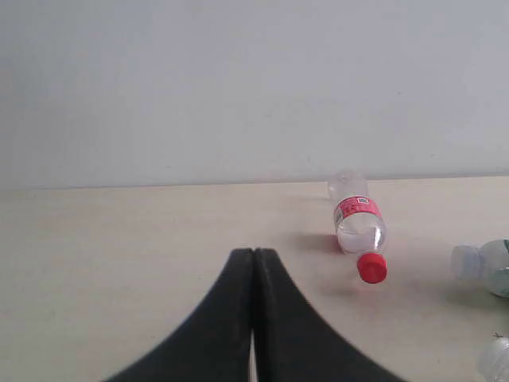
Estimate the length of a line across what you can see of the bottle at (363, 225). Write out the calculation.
Actual size ≈ 5.8 cm
Edge pixels: (337, 236), (381, 218)
Apparent size = sqrt((381 - 337)^2 + (236 - 218)^2) = 48 px
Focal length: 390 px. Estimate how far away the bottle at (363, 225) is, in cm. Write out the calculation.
Distance = focal length * actual size / apparent size = 390 * 5.8 / 48 = 47.1 cm
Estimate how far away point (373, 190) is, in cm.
69.6
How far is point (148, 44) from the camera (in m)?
0.59
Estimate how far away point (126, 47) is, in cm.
59.2
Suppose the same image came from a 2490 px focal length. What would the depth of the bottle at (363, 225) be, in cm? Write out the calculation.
Distance = focal length * actual size / apparent size = 2490 * 5.8 / 48 = 300.9 cm
